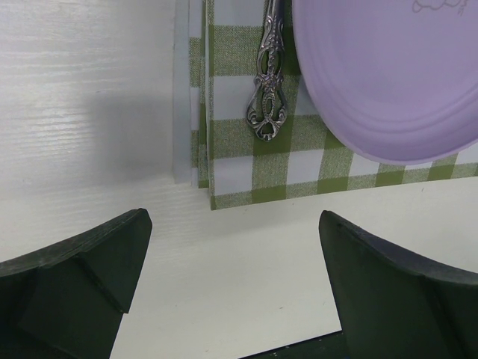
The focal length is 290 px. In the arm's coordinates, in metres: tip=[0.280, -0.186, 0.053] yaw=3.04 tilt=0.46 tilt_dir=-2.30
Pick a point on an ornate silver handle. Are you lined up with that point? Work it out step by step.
Ornate silver handle: pixel (267, 97)
Where the gripper would land: (217, 177)
Gap right in the picture ≈ 0.030 m
Gap up in the picture ≈ 0.047 m
Picture right, in the arm's axes = (cos(yaw), sin(yaw)) = (cos(3.04), sin(3.04)) = (-0.995, 0.101)
Picture up, in the arm's axes = (-sin(yaw), cos(yaw)) = (-0.101, -0.995)
Move = gap right × picture right + gap up × picture up = 0.030 × (-0.995, 0.101) + 0.047 × (-0.101, -0.995) = (-0.035, -0.044) m
Target = tip + move = (0.280, -0.186) + (-0.035, -0.044) = (0.245, -0.230) m
Distance to move = √((-0.035)² + (-0.044)²) = 0.056 m
Lined up (within 0.02 m)? 0.056 ≥ 0.02, so no
